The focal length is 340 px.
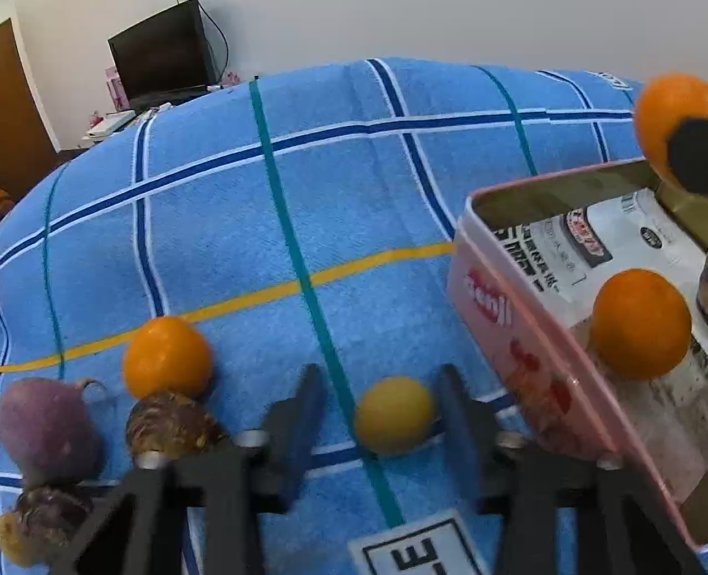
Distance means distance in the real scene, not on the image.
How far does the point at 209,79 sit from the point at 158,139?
1459 mm

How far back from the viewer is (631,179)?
0.15m

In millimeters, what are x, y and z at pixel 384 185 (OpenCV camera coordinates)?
(16, -54, 176)

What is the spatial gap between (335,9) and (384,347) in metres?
1.31

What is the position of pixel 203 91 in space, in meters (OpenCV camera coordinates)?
(-0.693, -0.874, 1.246)

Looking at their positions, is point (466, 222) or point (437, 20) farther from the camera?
point (437, 20)

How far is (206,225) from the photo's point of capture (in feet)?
0.53

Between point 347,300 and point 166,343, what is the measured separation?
77 mm

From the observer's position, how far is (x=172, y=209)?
161 millimetres

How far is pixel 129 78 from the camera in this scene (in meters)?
1.34

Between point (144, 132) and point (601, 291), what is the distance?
0.26 m

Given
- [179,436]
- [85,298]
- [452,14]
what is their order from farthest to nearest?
1. [452,14]
2. [85,298]
3. [179,436]

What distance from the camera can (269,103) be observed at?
0.573 ft

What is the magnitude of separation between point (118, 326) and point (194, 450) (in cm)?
9.9

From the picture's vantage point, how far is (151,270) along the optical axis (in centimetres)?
15.3

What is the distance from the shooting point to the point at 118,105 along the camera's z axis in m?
1.58

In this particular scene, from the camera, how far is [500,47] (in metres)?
0.83

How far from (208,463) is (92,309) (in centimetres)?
13.8

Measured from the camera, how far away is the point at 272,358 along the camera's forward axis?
5.34 inches

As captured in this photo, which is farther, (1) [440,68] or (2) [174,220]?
(1) [440,68]

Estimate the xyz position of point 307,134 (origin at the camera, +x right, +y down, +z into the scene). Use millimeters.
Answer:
(-26, -84, 174)

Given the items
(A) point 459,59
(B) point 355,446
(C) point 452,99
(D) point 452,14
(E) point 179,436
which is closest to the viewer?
(E) point 179,436

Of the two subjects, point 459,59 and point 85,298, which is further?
point 459,59
